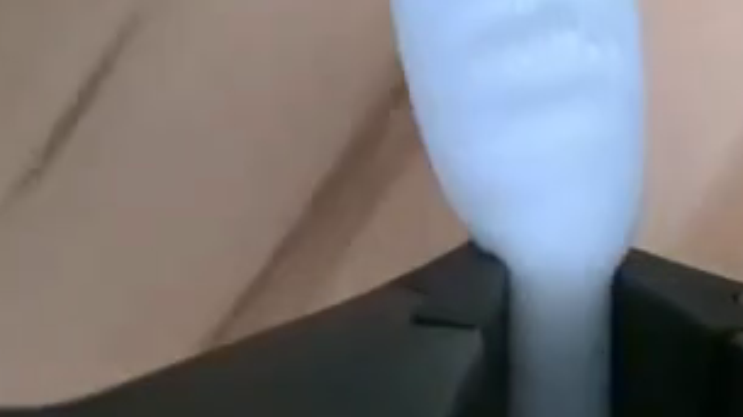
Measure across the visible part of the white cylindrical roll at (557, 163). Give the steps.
Actual size ≈ 2.5 cm
Edge pixels: (438, 176), (644, 154)
Apparent size = √((644 − 438)² + (176 − 154)²) = 207 px
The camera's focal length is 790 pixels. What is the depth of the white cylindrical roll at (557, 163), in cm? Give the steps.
Distance = focal length × actual size / apparent size = 790 × 2.5 / 207 = 9.5 cm
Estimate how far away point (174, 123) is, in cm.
12.3
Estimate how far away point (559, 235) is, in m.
0.091
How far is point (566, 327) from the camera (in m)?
0.091
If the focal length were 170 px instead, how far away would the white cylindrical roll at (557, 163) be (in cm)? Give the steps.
Distance = focal length × actual size / apparent size = 170 × 2.5 / 207 = 2.1 cm
